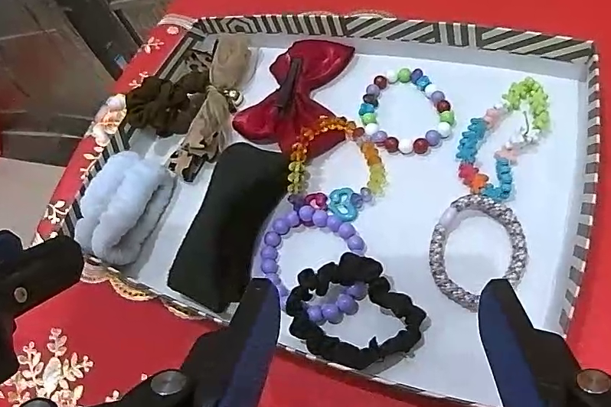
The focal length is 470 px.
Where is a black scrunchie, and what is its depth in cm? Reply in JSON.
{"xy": [357, 268], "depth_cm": 24.4}
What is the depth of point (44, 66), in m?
1.28
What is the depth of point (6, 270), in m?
0.12
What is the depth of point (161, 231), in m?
0.31
